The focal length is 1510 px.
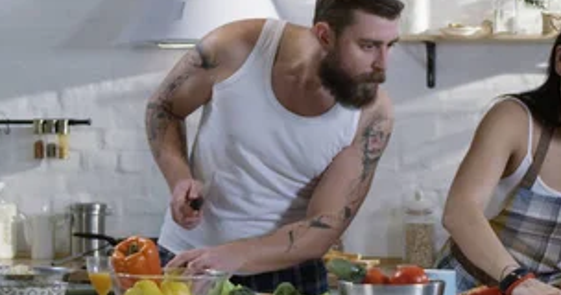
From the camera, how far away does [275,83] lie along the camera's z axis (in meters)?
3.94

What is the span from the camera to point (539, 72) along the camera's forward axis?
18.2 ft

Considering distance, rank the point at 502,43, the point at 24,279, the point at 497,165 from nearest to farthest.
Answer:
the point at 24,279 < the point at 497,165 < the point at 502,43

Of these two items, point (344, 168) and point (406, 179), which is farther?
point (406, 179)

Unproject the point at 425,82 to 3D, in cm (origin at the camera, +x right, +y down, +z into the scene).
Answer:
(55, -25, 566)

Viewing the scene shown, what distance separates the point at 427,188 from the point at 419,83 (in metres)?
0.40

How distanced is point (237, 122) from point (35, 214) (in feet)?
7.38

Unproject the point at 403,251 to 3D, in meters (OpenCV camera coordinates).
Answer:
(0.45, 0.39, 5.57)

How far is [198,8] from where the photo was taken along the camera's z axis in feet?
18.1

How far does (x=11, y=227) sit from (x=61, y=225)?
0.63ft

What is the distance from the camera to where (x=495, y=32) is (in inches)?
214

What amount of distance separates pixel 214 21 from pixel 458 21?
3.00ft

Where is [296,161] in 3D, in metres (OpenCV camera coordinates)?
(0.04, 0.04, 3.93)

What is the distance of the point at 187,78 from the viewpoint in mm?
4144

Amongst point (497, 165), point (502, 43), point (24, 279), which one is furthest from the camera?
point (502, 43)

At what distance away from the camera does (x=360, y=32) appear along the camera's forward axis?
366 cm

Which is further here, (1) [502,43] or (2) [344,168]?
(1) [502,43]

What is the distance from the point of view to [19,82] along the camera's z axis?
6059 mm

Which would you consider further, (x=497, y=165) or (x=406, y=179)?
(x=406, y=179)

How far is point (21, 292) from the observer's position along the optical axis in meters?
2.92

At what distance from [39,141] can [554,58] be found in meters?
2.87

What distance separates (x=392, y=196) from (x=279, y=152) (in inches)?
70.8

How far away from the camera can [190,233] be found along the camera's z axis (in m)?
4.05
